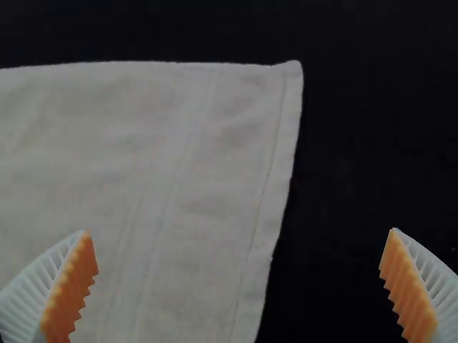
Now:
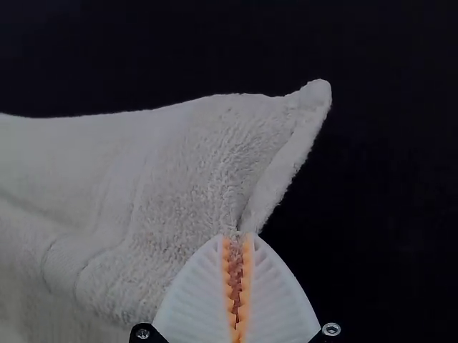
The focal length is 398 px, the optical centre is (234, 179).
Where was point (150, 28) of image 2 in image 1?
[102, 20]
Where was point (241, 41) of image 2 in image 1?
[184, 24]
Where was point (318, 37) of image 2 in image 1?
[251, 16]
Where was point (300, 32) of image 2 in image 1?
[236, 13]
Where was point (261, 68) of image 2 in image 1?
[203, 45]
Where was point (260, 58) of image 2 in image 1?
[202, 37]
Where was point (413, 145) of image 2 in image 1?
[340, 93]
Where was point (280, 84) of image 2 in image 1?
[221, 55]
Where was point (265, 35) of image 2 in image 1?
[205, 18]
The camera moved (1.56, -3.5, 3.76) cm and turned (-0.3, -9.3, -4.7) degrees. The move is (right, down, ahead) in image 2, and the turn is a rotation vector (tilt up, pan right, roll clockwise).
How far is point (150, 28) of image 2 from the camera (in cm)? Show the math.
In image 1: (102, 20)
Lens distortion: too large to triangulate
Depth by eye ≈ 34.9 cm
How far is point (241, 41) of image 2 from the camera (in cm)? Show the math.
In image 1: (184, 24)
Lens distortion: too large to triangulate
Depth by eye ≈ 30.7 cm
